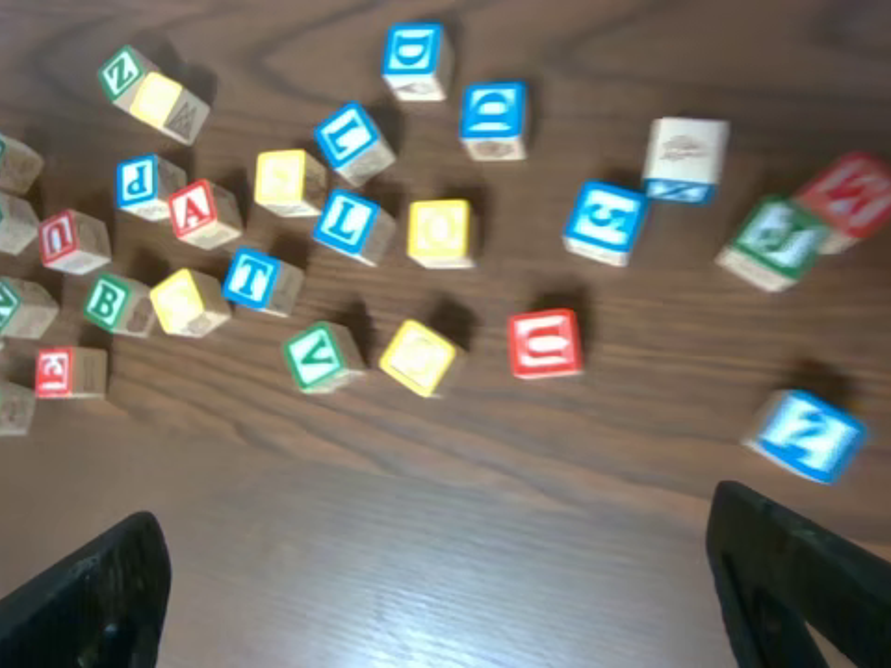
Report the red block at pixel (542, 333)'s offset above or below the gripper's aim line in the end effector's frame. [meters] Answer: The gripper should go 0.050m down.
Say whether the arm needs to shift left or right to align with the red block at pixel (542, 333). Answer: My answer: right.
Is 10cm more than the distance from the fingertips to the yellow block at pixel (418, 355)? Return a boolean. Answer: False
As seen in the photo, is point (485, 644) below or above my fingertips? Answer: In the photo, point (485, 644) is below the fingertips.
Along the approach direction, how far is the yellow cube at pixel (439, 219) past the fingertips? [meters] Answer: 0.236m from the fingertips.
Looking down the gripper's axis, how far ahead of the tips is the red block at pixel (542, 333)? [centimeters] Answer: Around 19.2cm forward.
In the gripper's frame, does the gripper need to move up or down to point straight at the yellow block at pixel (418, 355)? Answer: It's down.
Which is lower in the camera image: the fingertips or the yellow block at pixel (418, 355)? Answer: In the camera image, the fingertips appear lower than the yellow block at pixel (418, 355).
